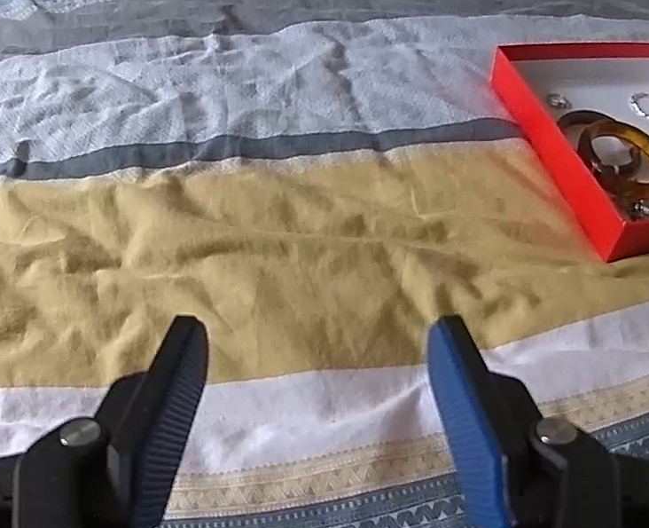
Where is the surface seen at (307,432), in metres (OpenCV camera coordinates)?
(-0.007, 0.076, 0.236)

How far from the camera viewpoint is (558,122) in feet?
1.275

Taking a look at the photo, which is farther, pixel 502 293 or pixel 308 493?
pixel 502 293

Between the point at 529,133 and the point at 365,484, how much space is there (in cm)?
28.3

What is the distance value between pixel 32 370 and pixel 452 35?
45.8 centimetres

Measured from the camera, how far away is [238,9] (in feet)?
1.731

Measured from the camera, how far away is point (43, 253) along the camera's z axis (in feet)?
0.984

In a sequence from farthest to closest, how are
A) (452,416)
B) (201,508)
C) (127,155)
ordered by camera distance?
1. (127,155)
2. (201,508)
3. (452,416)

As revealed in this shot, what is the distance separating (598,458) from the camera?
0.072 m

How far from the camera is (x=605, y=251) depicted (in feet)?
1.003

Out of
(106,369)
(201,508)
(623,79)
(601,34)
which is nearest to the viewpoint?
(201,508)

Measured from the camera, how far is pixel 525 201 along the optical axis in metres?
0.340

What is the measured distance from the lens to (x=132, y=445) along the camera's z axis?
0.077 m

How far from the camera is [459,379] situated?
9.8 cm

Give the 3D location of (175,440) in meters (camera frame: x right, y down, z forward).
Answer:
(-0.026, 0.032, 0.092)

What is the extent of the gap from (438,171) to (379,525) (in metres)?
0.235

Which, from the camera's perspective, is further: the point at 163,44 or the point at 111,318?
the point at 163,44

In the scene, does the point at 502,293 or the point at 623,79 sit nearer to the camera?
the point at 502,293

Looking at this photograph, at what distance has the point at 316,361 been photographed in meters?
0.261

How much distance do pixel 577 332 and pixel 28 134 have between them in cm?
41.3

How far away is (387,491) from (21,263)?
0.242 m

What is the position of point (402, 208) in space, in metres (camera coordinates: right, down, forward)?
(0.049, -0.034, 0.338)

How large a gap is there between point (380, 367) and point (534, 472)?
18.9 cm
